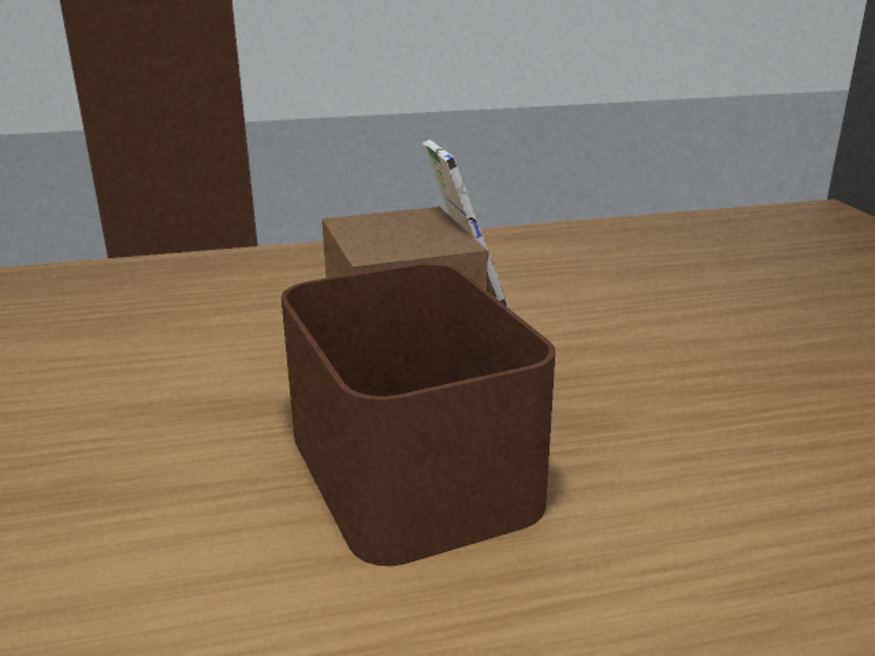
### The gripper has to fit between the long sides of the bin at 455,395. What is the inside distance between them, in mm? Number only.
100

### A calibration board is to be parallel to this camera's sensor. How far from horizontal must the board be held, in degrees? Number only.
64

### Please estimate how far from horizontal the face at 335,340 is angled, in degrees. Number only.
90

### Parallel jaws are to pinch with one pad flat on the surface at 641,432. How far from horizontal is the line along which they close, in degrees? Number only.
90

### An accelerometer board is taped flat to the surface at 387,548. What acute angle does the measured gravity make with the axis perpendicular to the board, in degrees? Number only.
90

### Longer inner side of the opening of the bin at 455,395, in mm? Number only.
137

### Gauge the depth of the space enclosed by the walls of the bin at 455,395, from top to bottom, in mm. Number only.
87

